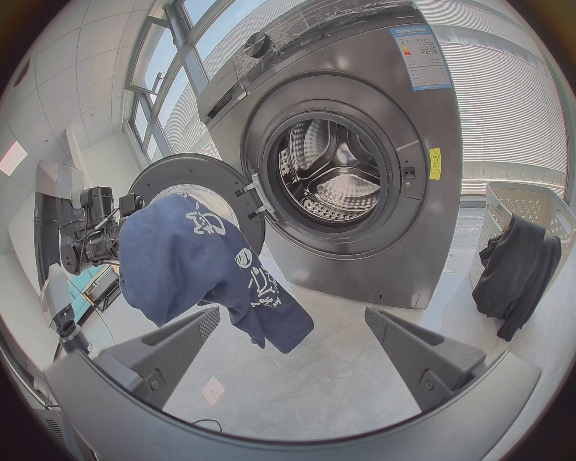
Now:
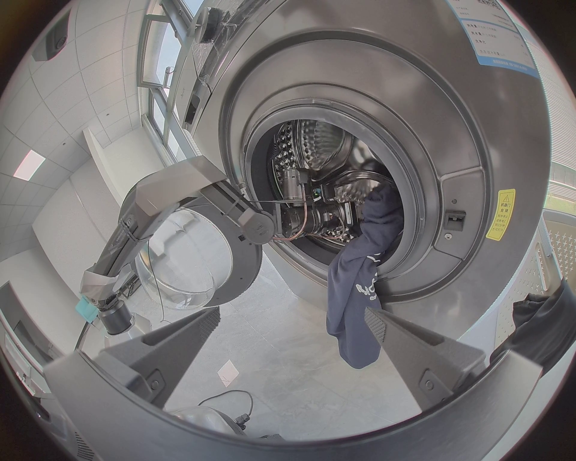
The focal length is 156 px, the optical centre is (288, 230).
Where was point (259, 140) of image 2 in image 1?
[281, 132]
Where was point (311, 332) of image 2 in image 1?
[309, 312]
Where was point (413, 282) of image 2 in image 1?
[393, 228]
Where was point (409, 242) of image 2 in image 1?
[385, 193]
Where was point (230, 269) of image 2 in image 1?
hidden
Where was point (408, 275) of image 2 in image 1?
[388, 221]
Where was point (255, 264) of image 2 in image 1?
[260, 243]
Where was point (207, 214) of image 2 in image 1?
[222, 193]
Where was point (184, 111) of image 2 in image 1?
[209, 106]
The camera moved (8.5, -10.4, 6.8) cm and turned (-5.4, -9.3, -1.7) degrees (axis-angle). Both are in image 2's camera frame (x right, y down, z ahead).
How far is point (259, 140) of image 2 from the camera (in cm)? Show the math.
In image 1: (281, 132)
Lens distortion: too large to triangulate
Depth ≈ 21.6 cm
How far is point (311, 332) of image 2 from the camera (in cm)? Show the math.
In image 1: (309, 312)
Lens distortion: too large to triangulate
Depth ≈ 51.9 cm
